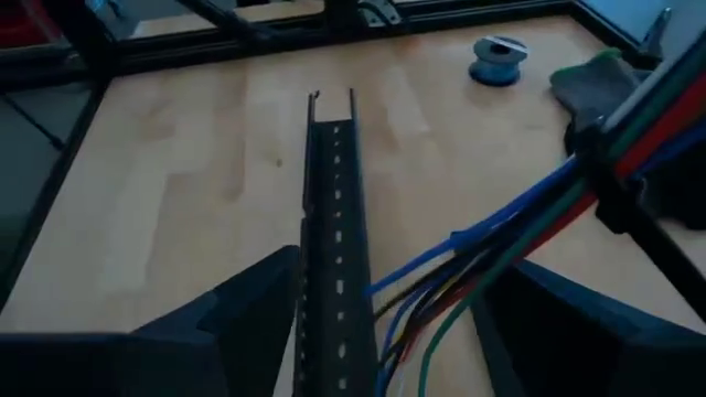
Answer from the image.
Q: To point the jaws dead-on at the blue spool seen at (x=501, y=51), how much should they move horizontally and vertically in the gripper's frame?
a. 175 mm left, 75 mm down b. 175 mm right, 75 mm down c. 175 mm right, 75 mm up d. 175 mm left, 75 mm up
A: c
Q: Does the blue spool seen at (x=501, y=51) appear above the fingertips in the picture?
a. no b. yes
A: b
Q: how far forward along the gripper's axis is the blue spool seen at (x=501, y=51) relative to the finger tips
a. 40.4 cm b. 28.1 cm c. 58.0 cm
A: a
